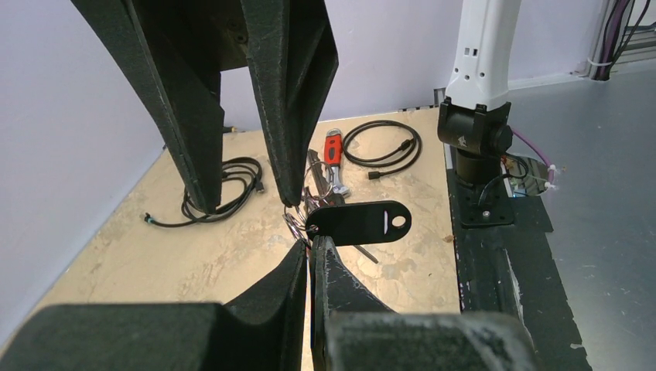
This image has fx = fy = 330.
Operator: Could you estimate how far point [351, 260] is from the camera? Say it as you would aloud.
Robot: Nineteen inches.
Operator: Could you estimate how far point [216, 59] is from the camera? Say it as you would aloud.
Robot: Six inches.
Operator: Could you estimate how far point [346, 297] is from the camera? Say it as you would aloud.
Robot: Three inches.
Operator: Could you estimate how far point [551, 277] is from the camera? Say it as you would aloud.
Robot: Fifteen inches.
